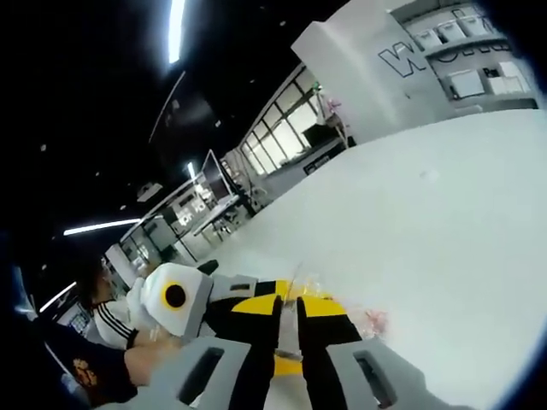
The surface at 239,147 — depth (m)?
=> 5.8 m
How do the surface at 409,197 and the surface at 143,229 compare, which is closer to the camera?
=> The surface at 409,197
How far does the camera sit from the surface at 138,214 (m)?
=> 4.8 m
Which of the surface at 178,196 and the surface at 304,144 is at the front, depth-wise?
=> The surface at 304,144
How far does the camera sit from the surface at 366,89 (m)?
=> 1.8 m
